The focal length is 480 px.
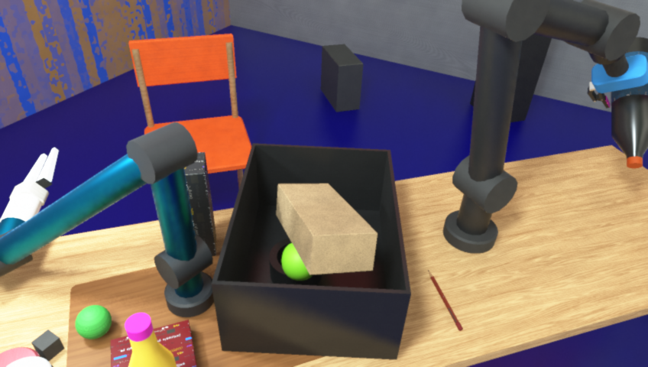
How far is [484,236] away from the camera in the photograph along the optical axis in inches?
40.26

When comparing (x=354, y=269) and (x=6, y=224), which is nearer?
(x=354, y=269)

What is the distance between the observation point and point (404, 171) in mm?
2740

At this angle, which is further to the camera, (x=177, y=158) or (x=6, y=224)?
(x=6, y=224)

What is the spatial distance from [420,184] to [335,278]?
402mm

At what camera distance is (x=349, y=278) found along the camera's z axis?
953mm

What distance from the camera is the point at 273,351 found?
81.0 centimetres

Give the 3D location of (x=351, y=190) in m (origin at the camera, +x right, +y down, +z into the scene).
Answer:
(0.062, 0.017, 1.094)

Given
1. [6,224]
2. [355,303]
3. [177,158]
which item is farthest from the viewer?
[6,224]

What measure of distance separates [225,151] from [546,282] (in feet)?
4.572

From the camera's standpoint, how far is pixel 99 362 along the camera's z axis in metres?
0.790

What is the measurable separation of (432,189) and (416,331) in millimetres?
444

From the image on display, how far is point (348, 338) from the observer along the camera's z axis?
2.564 feet

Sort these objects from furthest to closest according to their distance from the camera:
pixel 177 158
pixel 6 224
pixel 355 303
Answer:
pixel 6 224, pixel 355 303, pixel 177 158

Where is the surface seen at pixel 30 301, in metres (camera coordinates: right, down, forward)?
(-0.547, 0.220, 0.887)

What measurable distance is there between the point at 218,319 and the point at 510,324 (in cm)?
53.0

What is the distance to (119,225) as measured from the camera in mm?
2294

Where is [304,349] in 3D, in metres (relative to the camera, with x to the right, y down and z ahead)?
(-0.033, 0.280, 0.803)

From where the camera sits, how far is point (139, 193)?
2492 millimetres

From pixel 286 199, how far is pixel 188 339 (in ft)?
0.973

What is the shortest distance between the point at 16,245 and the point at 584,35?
1.050 m

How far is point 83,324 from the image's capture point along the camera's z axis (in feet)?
2.596
